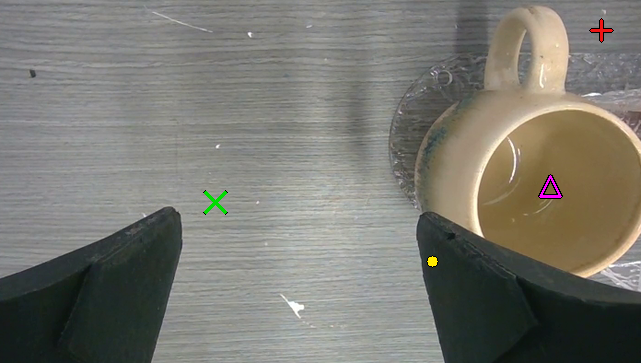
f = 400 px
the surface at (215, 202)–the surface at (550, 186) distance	8.2 inches
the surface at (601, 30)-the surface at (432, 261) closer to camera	The surface at (432, 261)
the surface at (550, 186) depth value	9.5 inches
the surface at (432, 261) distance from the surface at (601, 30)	9.0 inches
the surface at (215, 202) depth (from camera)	10.5 inches
